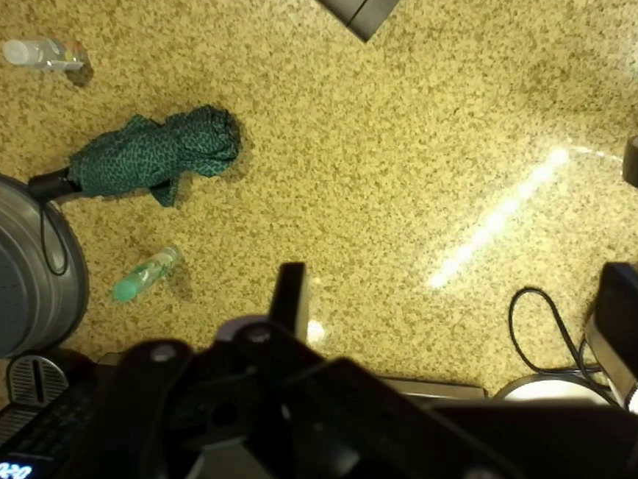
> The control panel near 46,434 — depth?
59.7 centimetres
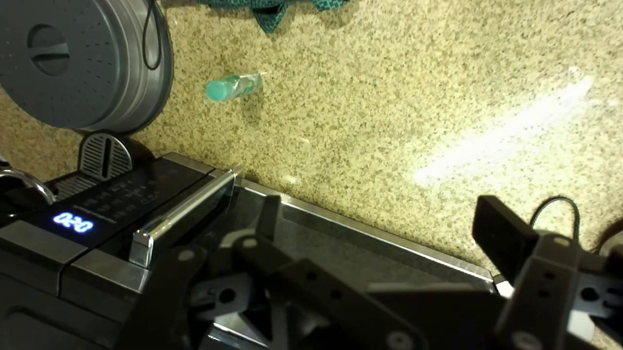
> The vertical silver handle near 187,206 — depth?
37.2 centimetres
